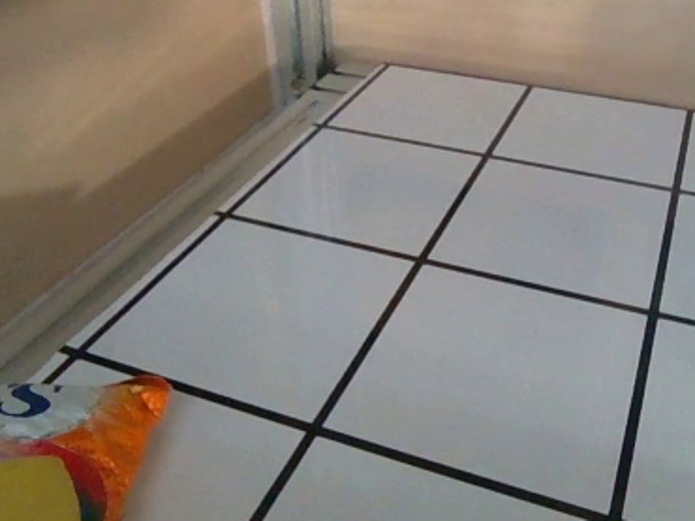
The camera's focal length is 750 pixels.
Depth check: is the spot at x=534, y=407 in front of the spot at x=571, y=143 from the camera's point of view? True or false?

true

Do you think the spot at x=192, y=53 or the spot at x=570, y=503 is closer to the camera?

The spot at x=570, y=503 is in front.

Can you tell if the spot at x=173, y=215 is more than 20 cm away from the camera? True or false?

true

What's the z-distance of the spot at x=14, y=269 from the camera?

About 37.6 cm.

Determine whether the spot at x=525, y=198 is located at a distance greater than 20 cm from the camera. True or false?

true

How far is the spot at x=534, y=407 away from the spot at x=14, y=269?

My estimate is 25.9 cm.

